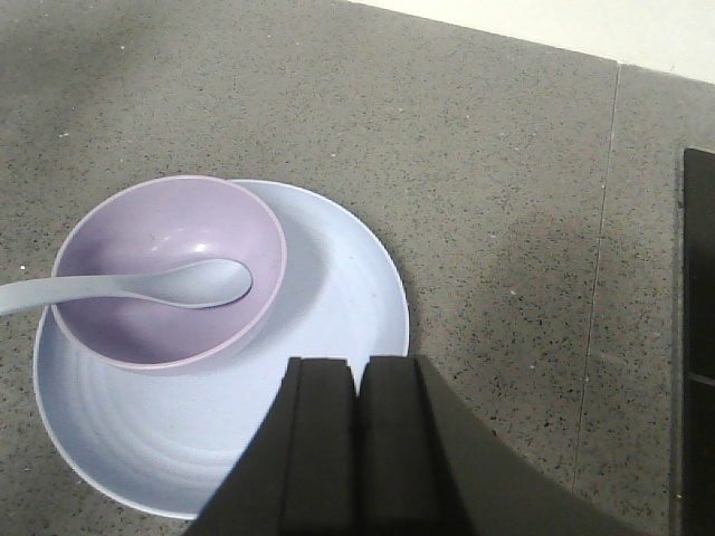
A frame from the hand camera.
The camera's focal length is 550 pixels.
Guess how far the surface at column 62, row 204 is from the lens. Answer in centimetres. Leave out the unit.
42
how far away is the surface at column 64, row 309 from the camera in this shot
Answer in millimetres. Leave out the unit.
309
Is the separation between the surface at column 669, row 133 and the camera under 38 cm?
no
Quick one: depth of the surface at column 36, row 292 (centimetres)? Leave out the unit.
30
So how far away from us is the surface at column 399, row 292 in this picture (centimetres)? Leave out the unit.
36
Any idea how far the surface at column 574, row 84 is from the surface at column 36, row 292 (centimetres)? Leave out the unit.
47
